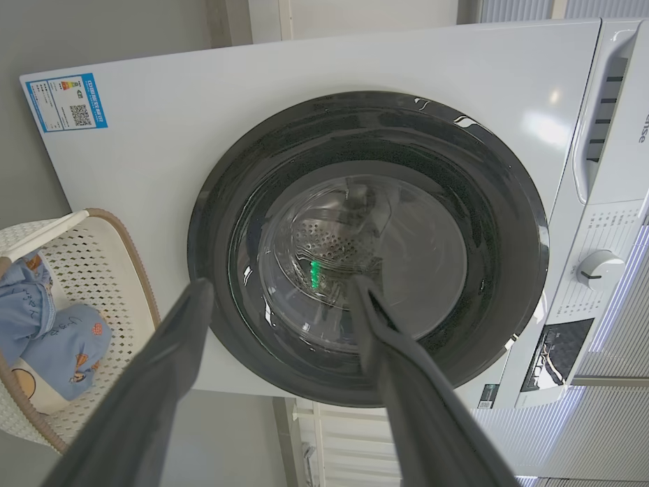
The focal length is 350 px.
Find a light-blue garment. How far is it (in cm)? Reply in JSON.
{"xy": [62, 355], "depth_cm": 44.2}
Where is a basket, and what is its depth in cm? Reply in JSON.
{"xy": [84, 243], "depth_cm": 49.0}
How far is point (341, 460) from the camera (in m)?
2.066
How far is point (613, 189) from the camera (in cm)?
38.0
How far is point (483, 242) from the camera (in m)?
0.429
